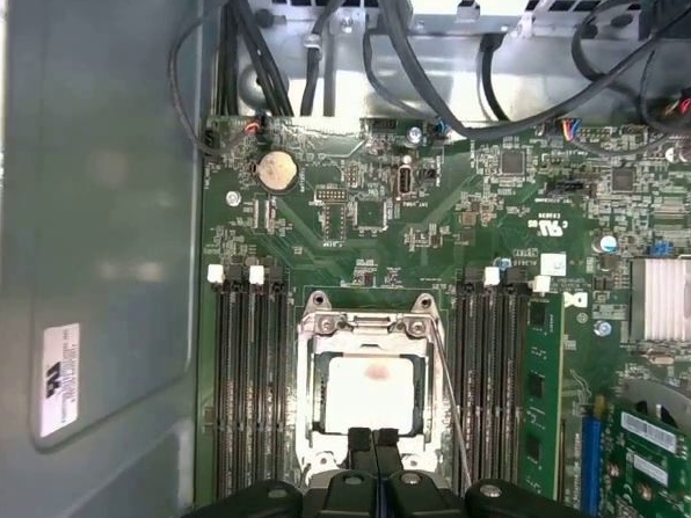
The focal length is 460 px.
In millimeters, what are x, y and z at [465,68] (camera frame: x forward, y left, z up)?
(256, -66, 105)

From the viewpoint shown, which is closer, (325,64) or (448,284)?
(448,284)

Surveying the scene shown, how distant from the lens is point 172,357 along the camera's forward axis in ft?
0.70

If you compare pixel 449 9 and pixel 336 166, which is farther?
pixel 336 166

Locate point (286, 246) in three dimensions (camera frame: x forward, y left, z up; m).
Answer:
(0.241, 0.031, 0.007)

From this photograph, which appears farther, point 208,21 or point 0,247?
point 208,21

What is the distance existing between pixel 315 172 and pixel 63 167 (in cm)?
13.4

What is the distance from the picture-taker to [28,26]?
0.11 meters

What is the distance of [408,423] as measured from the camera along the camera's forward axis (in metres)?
0.23

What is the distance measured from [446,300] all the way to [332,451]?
9.7 centimetres

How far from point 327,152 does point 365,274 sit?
0.219 feet

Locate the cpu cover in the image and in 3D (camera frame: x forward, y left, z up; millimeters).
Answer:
[370, 326], at (233, -13, -34)

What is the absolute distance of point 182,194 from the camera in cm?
22.3

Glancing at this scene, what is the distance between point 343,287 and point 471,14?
13.5 cm

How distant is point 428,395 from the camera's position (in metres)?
0.23

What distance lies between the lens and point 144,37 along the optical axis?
17.7cm

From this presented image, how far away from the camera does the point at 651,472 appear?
0.19 meters

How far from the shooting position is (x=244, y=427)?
0.24 metres
